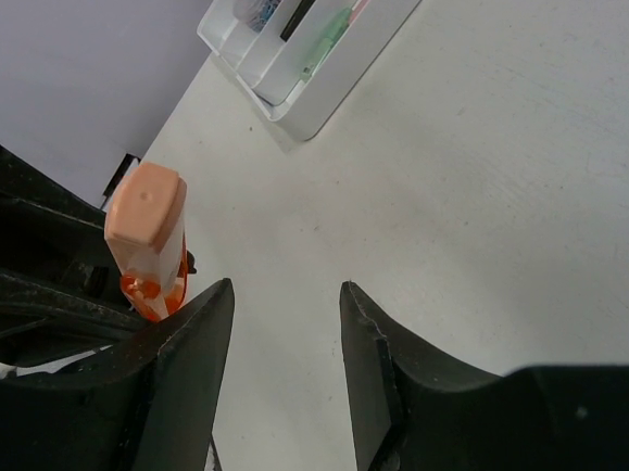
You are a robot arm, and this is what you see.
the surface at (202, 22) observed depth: 24.8 in.
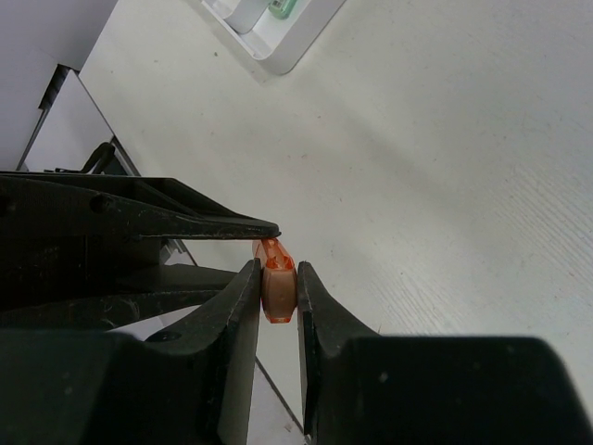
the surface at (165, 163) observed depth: 20.3 in.
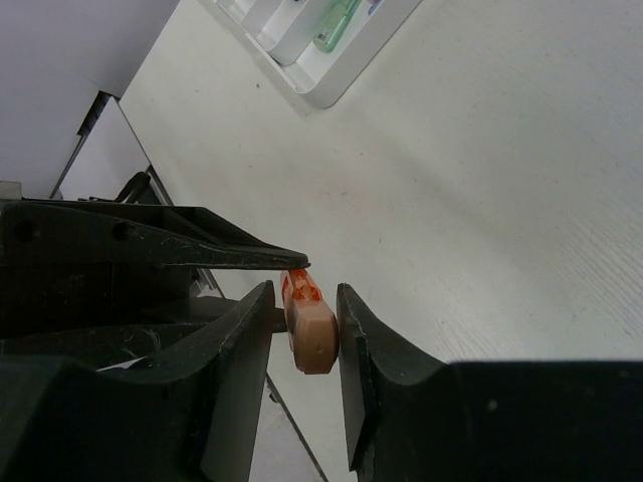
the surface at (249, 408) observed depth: 3.9 in.
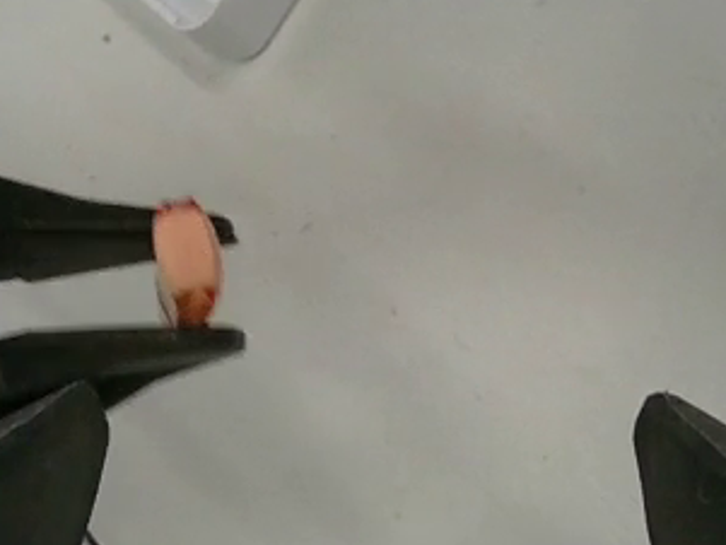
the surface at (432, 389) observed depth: 16.1 in.
